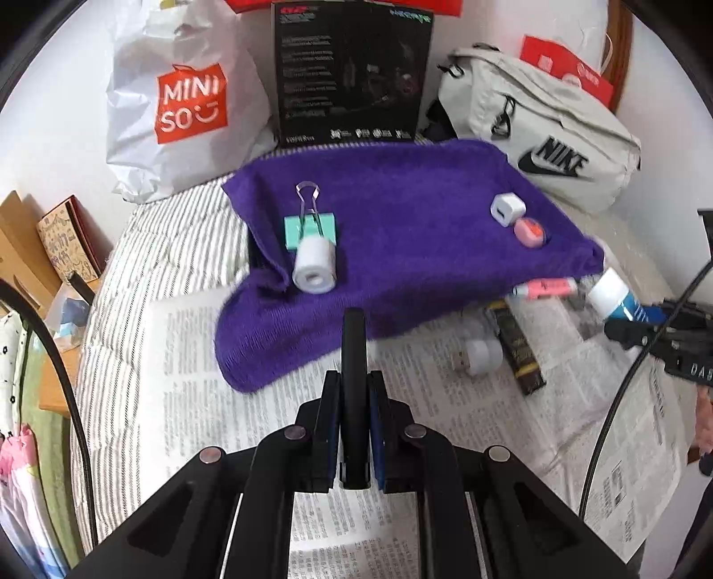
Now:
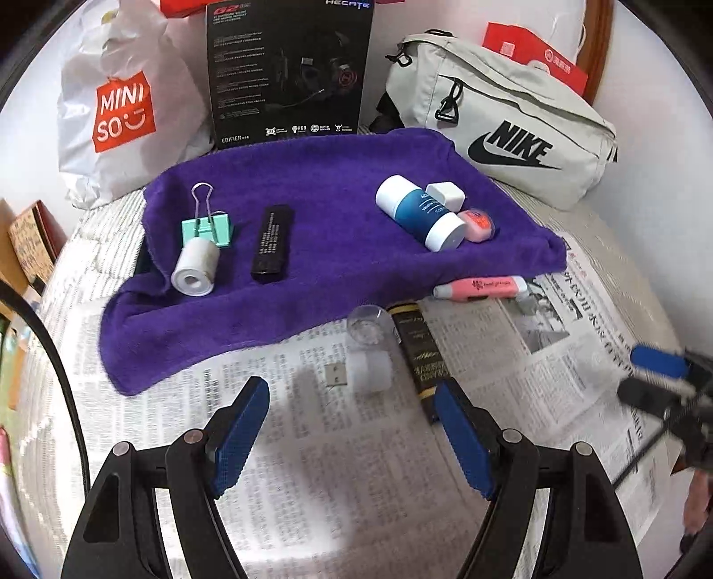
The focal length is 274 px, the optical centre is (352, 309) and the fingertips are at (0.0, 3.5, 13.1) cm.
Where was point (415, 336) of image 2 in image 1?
[509, 326]
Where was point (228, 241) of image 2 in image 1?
[335, 239]
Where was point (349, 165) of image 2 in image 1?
[422, 173]
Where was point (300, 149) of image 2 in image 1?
[377, 155]
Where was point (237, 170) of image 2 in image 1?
[320, 171]
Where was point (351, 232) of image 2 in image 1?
[439, 236]
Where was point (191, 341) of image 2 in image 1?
[321, 336]
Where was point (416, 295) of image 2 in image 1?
[502, 294]
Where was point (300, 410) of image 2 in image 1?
[429, 392]
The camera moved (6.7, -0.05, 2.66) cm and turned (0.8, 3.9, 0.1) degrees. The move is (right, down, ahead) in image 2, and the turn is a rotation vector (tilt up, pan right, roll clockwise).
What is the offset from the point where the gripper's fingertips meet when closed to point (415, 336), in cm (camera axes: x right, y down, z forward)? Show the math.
Same point in image 1: (509, 326)
Lens distortion: too large to triangulate
Depth by eye: about 16.1 cm
Right of the camera = (x - centre x) * depth / focal length = (415 - 352) * 16.1 / 274 = 3.7 cm
Down from the camera = (y - centre y) * depth / focal length = (336 - 309) * 16.1 / 274 = 1.6 cm
Offset = (right, down, depth) - fingertips = (3.7, 1.6, 16.1) - (0.0, 3.5, 13.1) = (3.7, -1.9, 3.0) cm
Between the fingers? no
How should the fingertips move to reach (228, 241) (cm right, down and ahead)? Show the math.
Same point in image 1: (335, 239)
Lens distortion: too large to triangulate
Depth by eye: about 19.4 cm
Right of the camera: about -9.6 cm
Down from the camera: about -5.3 cm
Offset = (right, down, depth) - fingertips = (-9.6, -5.3, 19.4) - (0.0, 3.5, 13.1) = (-9.6, -8.8, 6.3) cm
Between the fingers? no
